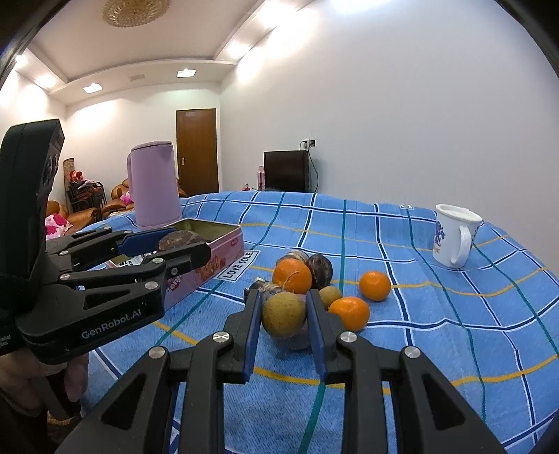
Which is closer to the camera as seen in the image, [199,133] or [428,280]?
[428,280]

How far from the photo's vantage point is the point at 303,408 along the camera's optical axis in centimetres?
11.8

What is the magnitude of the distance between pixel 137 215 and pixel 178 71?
4089 millimetres

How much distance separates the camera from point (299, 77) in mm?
1722

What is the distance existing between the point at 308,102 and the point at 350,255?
1.935 meters

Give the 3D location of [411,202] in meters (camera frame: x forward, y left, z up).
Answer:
(1.192, -0.836, 0.245)

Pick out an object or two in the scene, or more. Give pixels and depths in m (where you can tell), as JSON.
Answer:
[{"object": "yellow-brown round fruit", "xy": [284, 314], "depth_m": 0.105}, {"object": "tin", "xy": [213, 261]}]

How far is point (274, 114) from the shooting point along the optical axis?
2.248m

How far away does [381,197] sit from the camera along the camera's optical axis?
1384mm

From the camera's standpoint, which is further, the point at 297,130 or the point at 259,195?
the point at 297,130

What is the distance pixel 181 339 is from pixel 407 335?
224mm

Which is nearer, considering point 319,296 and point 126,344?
point 319,296

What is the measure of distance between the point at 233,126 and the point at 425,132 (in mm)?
3196

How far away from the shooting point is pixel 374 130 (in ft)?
4.202

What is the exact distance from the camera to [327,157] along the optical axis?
1737mm

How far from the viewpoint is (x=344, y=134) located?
59.61 inches

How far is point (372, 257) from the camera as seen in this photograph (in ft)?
1.107

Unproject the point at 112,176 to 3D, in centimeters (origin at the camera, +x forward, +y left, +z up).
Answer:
(309.9, 333.4, 124.8)
